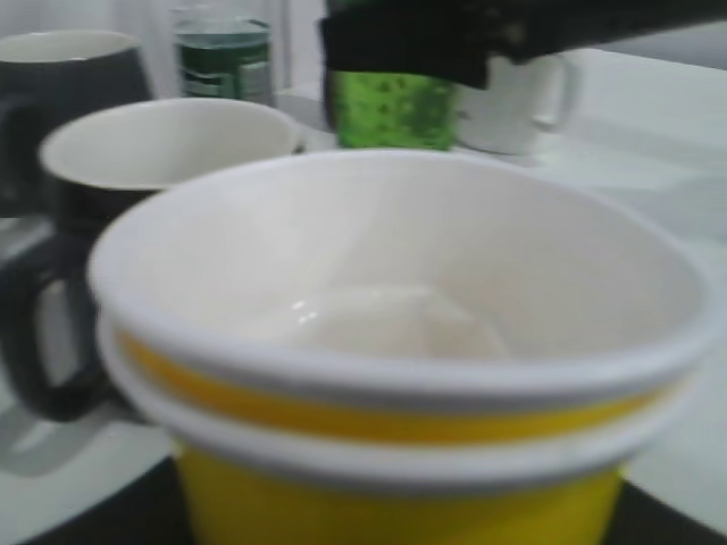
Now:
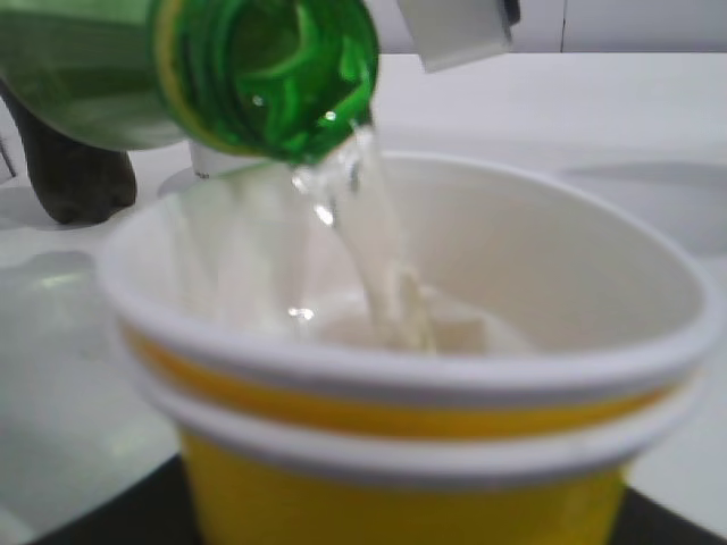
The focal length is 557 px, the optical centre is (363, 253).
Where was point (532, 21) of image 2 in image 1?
out of view
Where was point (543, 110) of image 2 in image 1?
out of view
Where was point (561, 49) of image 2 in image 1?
out of view
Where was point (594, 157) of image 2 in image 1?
out of view
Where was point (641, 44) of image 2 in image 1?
out of view
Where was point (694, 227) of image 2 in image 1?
out of view
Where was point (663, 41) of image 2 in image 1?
out of view
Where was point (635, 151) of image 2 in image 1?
out of view
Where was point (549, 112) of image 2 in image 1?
out of view
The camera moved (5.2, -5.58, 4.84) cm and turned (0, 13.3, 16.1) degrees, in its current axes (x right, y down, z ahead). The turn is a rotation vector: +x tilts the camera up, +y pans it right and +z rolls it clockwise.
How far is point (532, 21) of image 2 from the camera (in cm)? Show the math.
Match in image 1: out of view, so can't triangulate
Estimated depth ~ 64.7 cm
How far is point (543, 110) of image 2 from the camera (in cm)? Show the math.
Match in image 1: out of view, so can't triangulate
Estimated depth ~ 47.7 cm
